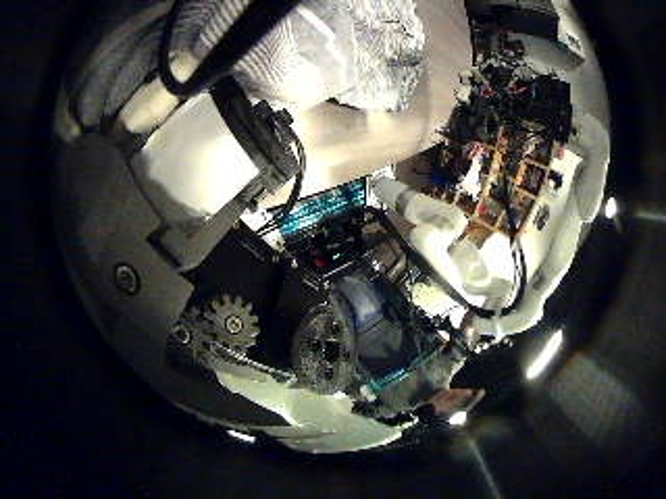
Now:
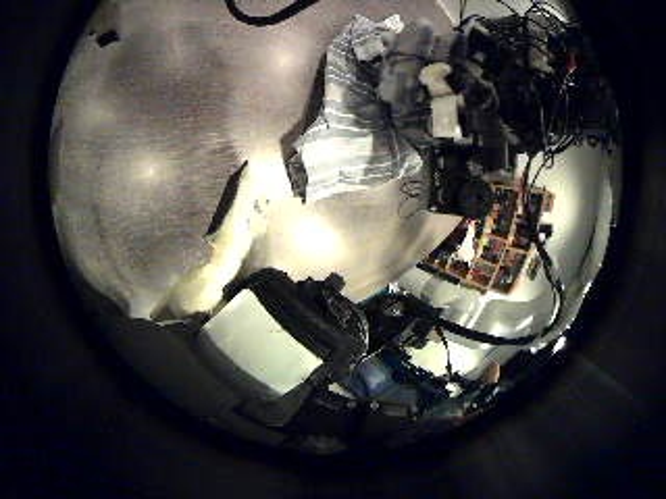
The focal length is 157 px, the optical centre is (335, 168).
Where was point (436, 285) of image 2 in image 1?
[411, 196]
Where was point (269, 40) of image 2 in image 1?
out of view
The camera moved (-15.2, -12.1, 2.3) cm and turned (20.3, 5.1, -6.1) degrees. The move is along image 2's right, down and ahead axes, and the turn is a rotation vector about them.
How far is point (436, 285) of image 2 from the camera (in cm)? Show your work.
In image 1: (411, 196)
Lens distortion: too large to triangulate
Estimated depth ≈ 36.5 cm
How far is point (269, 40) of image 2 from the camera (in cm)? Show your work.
In image 1: out of view, so can't triangulate
Estimated depth ≈ 14.9 cm
